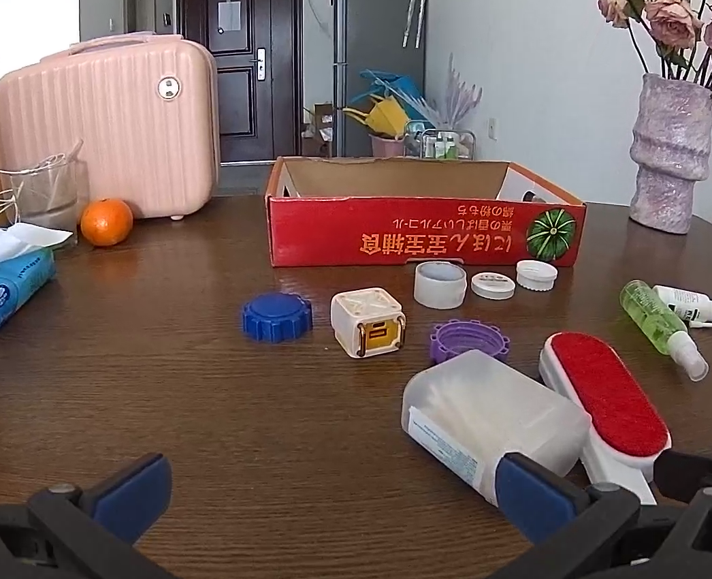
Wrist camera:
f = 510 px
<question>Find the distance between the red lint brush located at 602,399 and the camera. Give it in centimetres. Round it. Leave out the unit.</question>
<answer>26</answer>
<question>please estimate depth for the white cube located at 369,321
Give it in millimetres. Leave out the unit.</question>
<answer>340</answer>
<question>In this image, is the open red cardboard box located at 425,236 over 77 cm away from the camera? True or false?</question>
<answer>False</answer>
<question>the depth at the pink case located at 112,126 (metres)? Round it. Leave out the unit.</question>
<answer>0.56</answer>
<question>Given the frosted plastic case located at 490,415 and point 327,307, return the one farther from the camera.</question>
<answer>point 327,307</answer>
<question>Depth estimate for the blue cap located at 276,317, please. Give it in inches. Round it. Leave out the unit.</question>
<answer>14</answer>
